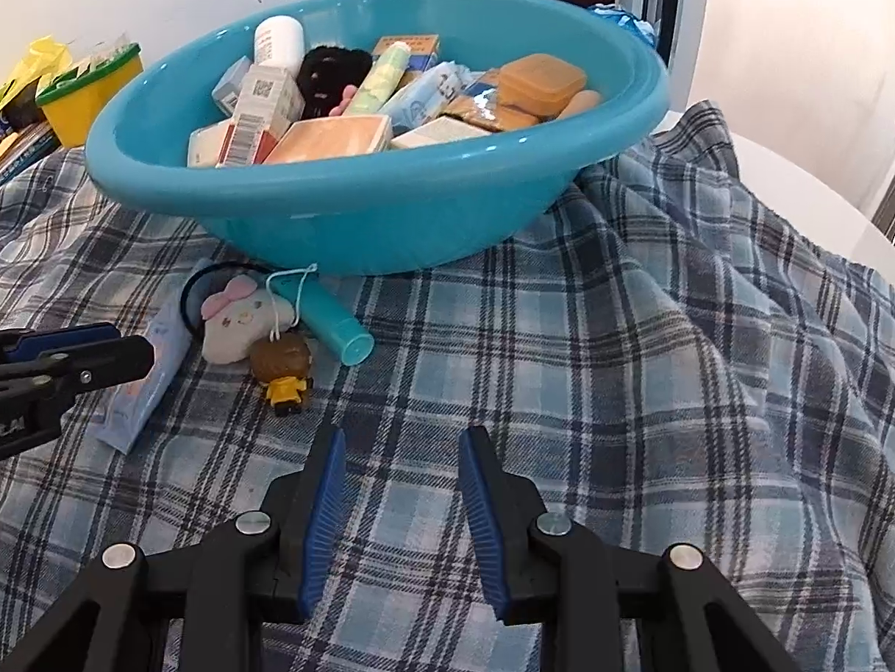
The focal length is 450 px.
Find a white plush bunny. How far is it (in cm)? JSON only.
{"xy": [240, 313], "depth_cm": 19.7}
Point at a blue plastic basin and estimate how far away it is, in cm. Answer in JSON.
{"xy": [342, 233], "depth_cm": 17.6}
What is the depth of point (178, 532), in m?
0.156
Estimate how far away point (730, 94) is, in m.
0.991
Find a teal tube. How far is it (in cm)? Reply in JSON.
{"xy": [321, 313], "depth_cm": 20.2}
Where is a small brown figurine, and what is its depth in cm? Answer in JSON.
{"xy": [280, 363], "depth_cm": 18.7}
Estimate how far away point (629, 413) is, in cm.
16.3
